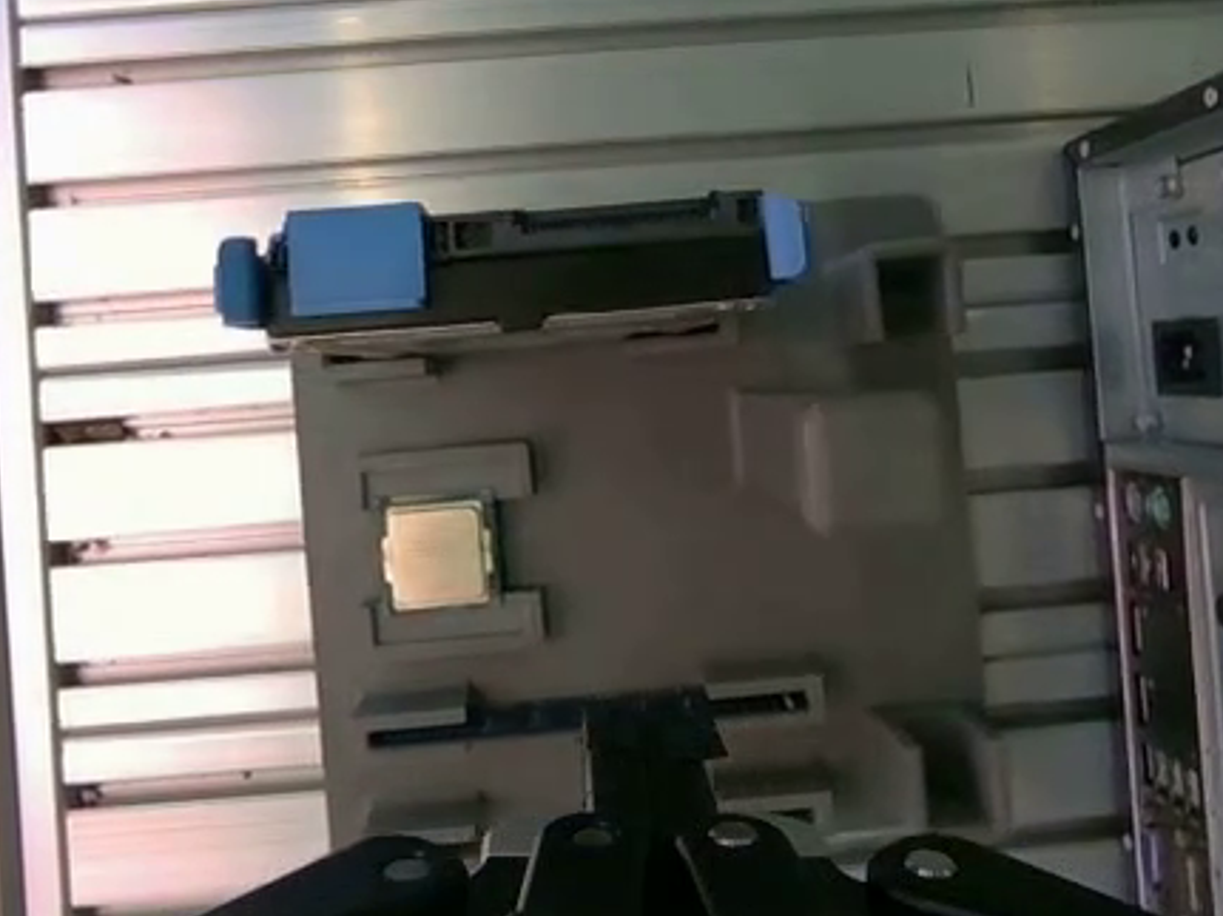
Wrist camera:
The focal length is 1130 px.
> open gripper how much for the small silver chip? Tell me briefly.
To fit around the small silver chip, the fingers should spread 3.4 cm.
